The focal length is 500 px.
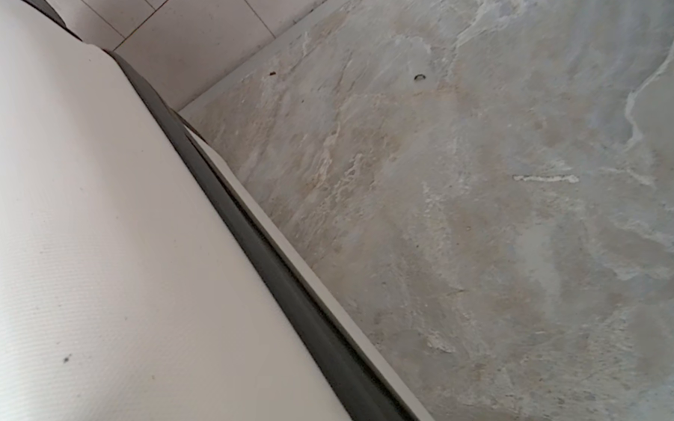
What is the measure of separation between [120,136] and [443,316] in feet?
0.630

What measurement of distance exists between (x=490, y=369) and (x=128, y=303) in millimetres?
206

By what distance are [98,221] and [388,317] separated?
20.5 centimetres

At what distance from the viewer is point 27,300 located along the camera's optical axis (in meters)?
0.104

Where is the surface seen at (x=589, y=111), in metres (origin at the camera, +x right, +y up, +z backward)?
(0.116, 0.043, -0.298)

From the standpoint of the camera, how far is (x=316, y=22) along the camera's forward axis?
0.420 meters

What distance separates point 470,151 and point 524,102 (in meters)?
0.033

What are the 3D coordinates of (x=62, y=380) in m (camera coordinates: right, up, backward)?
(-0.057, -0.034, -0.093)

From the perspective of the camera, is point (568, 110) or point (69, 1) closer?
point (568, 110)

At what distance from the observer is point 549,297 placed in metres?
0.270

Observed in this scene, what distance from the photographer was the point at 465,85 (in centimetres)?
33.4

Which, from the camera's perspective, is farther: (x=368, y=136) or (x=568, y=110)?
(x=368, y=136)

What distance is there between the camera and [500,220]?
295 mm

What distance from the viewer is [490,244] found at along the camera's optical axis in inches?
11.48

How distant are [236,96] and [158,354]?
350mm

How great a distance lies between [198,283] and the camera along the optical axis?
0.422 feet

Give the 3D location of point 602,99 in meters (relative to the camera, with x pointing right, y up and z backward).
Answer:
(0.121, 0.048, -0.297)

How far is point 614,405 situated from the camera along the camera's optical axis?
24.4 cm

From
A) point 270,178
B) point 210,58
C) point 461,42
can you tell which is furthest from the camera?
point 210,58

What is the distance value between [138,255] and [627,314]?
0.219 m

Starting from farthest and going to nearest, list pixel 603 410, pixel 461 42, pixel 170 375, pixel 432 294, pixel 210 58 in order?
pixel 210 58 → pixel 461 42 → pixel 432 294 → pixel 603 410 → pixel 170 375

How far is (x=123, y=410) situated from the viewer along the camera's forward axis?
9.2 centimetres

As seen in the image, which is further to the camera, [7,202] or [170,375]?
[7,202]
